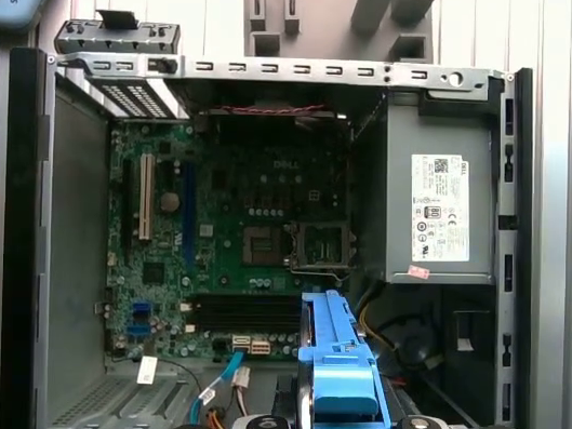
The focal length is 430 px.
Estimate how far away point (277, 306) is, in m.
0.437
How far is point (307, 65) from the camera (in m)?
0.291
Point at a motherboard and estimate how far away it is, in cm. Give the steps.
Position in the image: (230, 214)
Opposite edges: (108, 238), (353, 238)
Span in the image = 353 − 108 = 245 px
Real span ≈ 24.7 cm
Depth = focal length × real span / span in the image = 430 × 24.7 / 245 = 43.4 cm
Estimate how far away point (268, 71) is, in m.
0.290
